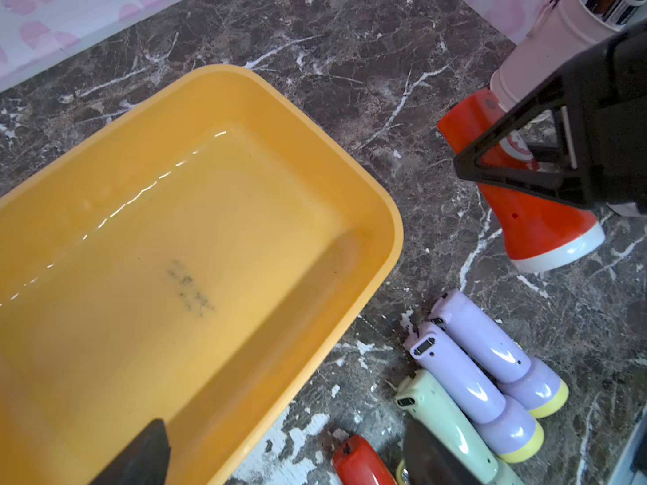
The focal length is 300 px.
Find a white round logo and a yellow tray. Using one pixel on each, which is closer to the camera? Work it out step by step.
White round logo: at (515, 143), depth ≈ 18.4 cm
Yellow tray: at (99, 345), depth ≈ 26.5 cm
Comparison: 18.4 < 26.5
Answer: white round logo
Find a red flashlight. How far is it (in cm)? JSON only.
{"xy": [361, 471], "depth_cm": 23.2}
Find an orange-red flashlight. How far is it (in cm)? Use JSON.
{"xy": [533, 222], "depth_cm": 18.2}
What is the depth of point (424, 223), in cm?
34.2
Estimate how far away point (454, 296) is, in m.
0.289
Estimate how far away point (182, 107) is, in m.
0.286
